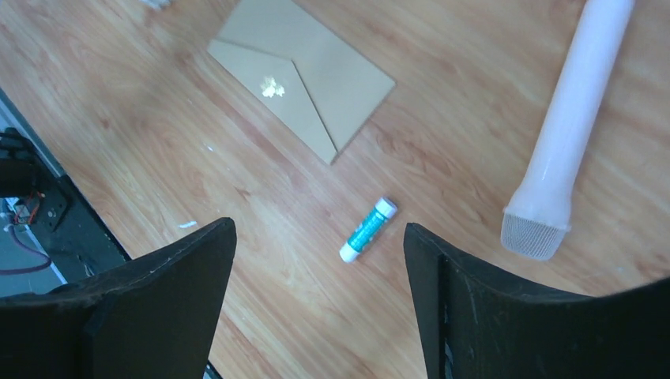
Give the along-axis distance from the fingertip plane to the tan envelope. [mm] Answer: 245 mm
What's the lateral misalignment of the glue stick relative to the jaws (mm)? Answer: Right 58 mm
The tan envelope, relative to the gripper: left side or right side? Answer: Left
Tell me the along-axis distance from the gripper's tips to the glue stick. [mm] Answer: 114 mm
